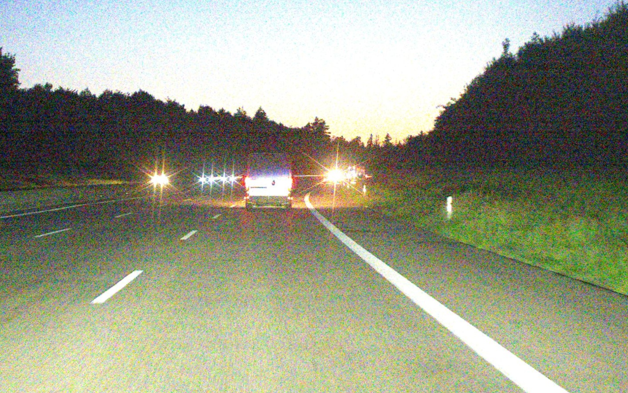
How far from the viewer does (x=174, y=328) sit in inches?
580

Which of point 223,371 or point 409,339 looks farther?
point 409,339

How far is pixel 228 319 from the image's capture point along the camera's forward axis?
15843 mm

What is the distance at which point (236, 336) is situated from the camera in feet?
46.6

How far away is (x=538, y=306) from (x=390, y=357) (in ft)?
18.9

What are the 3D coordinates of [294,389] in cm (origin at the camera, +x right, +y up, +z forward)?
(-14, -135, 1073)

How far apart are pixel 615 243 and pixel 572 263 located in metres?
4.06

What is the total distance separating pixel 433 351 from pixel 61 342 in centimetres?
329

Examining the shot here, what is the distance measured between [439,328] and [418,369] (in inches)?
137

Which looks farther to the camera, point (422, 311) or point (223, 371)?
point (422, 311)

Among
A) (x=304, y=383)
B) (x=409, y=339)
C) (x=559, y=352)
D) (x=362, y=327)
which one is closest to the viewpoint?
(x=304, y=383)

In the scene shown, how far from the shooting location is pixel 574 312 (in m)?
17.3

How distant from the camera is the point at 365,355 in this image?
13.0m

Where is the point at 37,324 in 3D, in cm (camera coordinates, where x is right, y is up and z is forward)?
(-272, -125, 1493)

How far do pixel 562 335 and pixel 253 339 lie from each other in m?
3.12

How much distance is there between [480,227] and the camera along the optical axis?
38.0 m

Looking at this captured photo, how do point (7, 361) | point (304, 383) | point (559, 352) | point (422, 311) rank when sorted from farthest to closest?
point (422, 311) > point (559, 352) > point (7, 361) > point (304, 383)

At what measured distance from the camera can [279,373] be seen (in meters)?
11.5

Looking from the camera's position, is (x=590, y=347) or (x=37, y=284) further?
(x=37, y=284)

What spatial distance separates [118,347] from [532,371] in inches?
140

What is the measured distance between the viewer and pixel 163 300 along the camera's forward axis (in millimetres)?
17888

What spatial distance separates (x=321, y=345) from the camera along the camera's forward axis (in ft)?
44.3

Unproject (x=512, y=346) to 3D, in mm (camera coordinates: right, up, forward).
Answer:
(1792, -1342, 13767)
